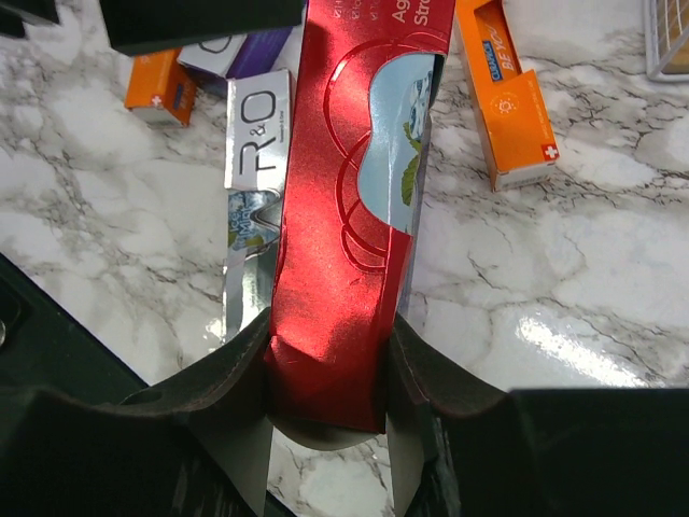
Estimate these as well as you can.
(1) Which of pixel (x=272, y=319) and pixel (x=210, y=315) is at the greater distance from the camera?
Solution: pixel (x=210, y=315)
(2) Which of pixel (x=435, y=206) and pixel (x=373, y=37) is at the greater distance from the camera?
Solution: pixel (x=435, y=206)
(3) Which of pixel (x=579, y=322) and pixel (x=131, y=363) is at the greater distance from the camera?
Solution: pixel (x=131, y=363)
